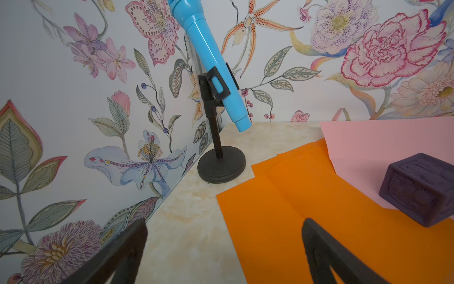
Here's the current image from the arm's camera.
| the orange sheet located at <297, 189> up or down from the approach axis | down |
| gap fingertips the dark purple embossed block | 0.249 metres |
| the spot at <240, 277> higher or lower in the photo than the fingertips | lower |
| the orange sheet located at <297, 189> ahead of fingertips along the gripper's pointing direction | 0.137 metres |
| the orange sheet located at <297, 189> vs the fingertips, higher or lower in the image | higher |
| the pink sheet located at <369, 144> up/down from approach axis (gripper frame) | down by 0.068 metres |
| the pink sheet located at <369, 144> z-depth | 0.323 metres |
